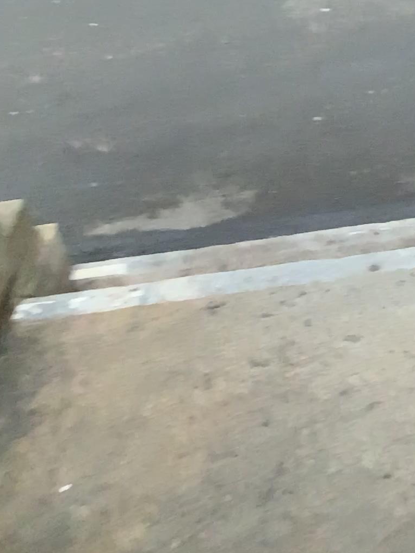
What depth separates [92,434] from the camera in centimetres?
176

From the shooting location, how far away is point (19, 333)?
2074mm

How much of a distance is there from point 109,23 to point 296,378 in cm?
286

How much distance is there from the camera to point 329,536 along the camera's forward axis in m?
1.45

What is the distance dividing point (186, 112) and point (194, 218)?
0.77 metres

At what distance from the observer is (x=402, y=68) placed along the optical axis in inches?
126

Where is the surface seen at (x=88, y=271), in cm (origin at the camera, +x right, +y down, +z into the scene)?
(-34, -1, 248)

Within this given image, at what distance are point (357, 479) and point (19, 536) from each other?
0.62 metres

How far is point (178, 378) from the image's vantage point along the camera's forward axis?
1.84m

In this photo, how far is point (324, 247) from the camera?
7.40ft

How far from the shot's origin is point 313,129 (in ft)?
9.72

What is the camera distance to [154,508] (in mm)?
1577

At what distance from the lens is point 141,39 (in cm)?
391

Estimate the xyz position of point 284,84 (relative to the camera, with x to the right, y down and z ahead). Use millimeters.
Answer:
(296, -740, 3286)

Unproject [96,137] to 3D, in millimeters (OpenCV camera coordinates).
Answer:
(-410, -517, 3203)
